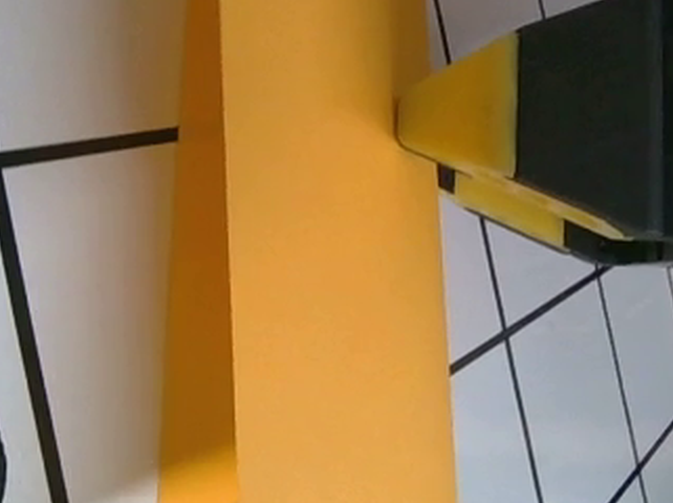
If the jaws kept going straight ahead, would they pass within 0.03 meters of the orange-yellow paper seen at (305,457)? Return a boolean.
false
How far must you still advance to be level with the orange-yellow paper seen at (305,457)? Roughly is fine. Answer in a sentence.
Along the tool axis, the orange-yellow paper seen at (305,457) sits beyond the tool tip by 0.06 meters.
